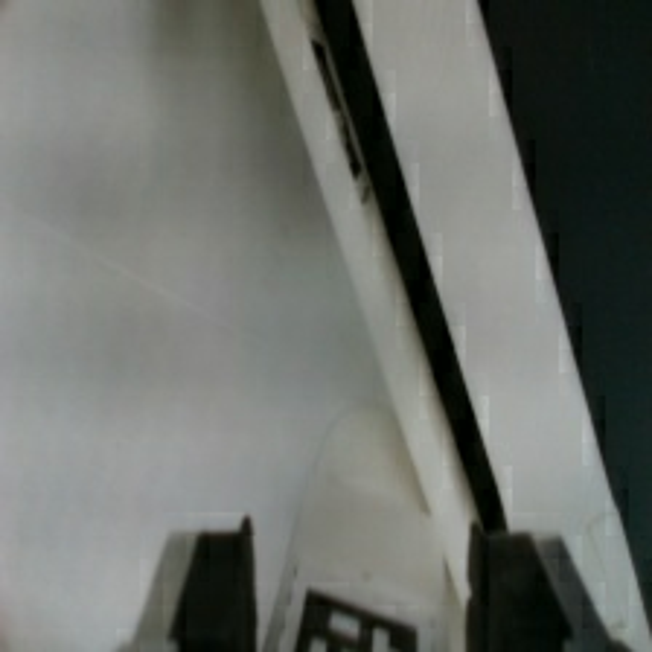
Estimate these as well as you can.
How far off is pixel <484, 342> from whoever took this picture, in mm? Around 94 millimeters.
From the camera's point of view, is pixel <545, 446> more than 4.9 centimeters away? yes
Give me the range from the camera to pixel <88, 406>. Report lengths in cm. Estimated at 13.9 centimeters.
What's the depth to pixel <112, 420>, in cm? Roughly 13.9 centimeters.
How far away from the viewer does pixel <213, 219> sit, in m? Around 0.125 meters.
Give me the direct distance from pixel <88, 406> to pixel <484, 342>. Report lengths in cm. Close to 11.4 centimeters.
